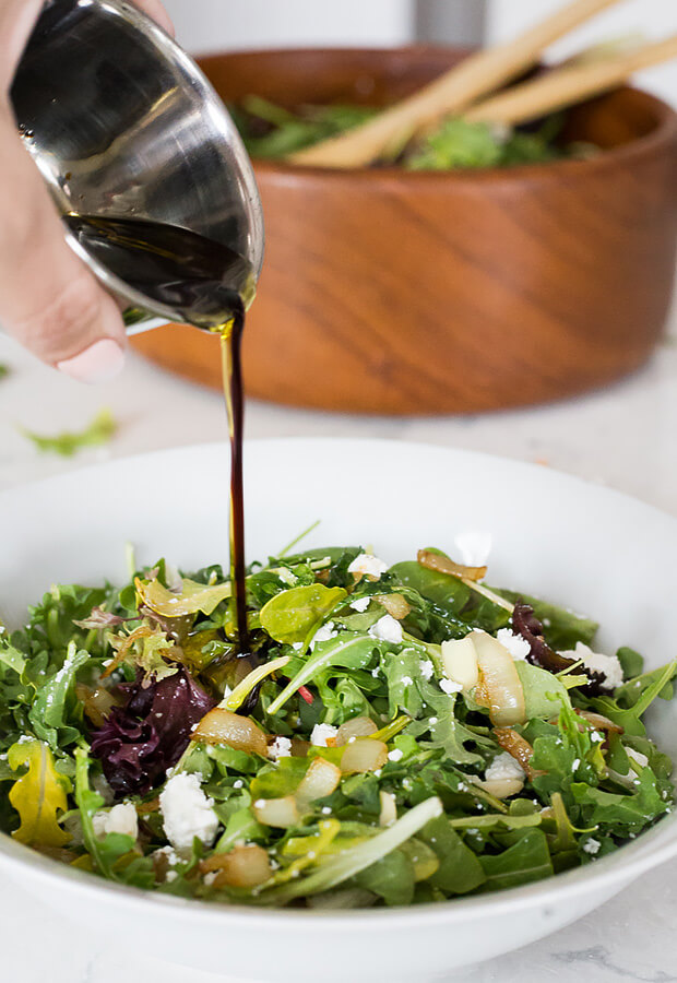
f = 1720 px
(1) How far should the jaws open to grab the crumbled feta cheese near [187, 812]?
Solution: 0.6 inches.
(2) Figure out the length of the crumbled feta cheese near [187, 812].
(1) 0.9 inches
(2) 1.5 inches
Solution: (1)
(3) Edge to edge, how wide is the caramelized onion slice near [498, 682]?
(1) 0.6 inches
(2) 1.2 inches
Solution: (1)
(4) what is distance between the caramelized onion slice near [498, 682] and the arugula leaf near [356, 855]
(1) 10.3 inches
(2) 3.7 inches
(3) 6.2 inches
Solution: (2)
